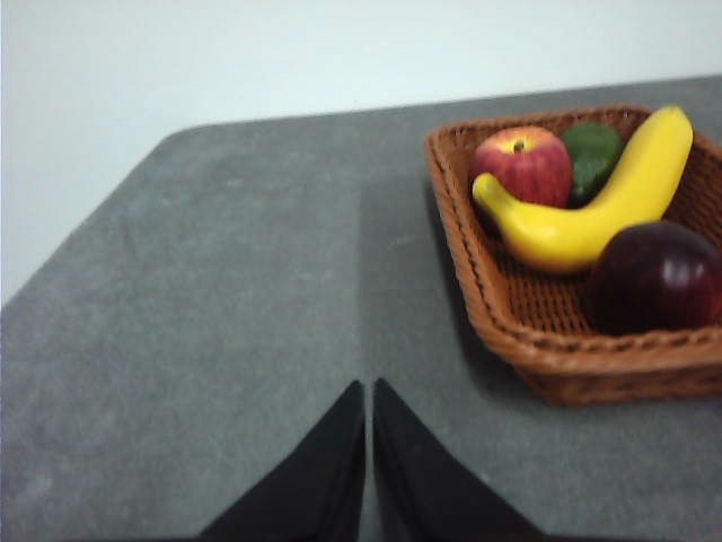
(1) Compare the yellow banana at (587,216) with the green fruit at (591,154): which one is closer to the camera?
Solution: The yellow banana is closer.
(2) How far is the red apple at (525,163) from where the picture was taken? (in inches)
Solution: Around 12.9 in.
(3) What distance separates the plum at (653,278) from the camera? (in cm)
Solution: Its depth is about 24.4 cm.
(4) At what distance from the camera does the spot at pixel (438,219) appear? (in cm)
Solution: It's 42.2 cm away.
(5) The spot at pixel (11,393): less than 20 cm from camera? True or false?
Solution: false
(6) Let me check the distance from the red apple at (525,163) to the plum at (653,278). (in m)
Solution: The distance is about 0.116 m.
